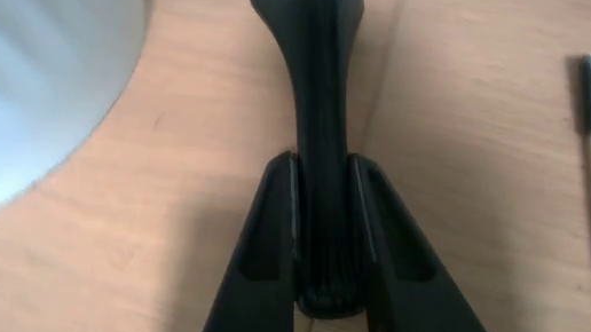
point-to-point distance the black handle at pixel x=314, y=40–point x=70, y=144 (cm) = 10.2
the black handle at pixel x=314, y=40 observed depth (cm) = 12.6
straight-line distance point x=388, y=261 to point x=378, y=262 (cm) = 0.2
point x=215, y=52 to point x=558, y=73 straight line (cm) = 14.6
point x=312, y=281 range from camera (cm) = 10.4
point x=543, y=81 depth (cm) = 15.2
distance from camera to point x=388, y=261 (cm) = 8.3
